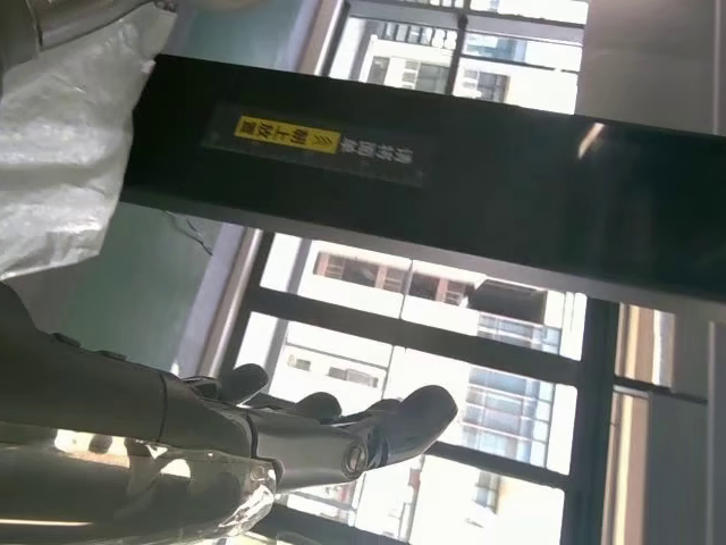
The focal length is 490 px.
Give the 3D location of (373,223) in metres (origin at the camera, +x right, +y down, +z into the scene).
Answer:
(0.007, -0.038, 0.378)

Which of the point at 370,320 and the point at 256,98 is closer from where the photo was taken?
the point at 256,98

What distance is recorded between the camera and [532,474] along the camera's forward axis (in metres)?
2.11

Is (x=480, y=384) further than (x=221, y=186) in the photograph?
Yes

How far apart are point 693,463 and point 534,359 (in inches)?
26.94

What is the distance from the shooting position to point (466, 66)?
10.363 feet

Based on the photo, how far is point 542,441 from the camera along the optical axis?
84.76 inches

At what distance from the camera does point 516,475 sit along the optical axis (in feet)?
6.94

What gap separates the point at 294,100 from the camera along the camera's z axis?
1.353 ft

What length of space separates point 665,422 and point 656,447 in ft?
0.36

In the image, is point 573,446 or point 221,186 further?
point 573,446

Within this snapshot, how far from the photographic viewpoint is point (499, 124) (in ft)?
1.31

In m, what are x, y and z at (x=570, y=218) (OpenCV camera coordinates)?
(0.153, -0.040, 0.378)

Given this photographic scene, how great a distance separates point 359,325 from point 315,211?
2006 mm

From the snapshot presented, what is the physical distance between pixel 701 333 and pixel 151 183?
2.41 metres

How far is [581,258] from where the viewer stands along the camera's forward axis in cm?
37.0

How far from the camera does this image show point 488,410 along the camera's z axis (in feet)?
7.32

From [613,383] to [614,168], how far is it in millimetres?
2044

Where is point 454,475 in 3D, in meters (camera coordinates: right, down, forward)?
(0.394, 0.887, 2.160)

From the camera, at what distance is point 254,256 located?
94.81 inches

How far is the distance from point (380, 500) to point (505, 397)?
0.72 m
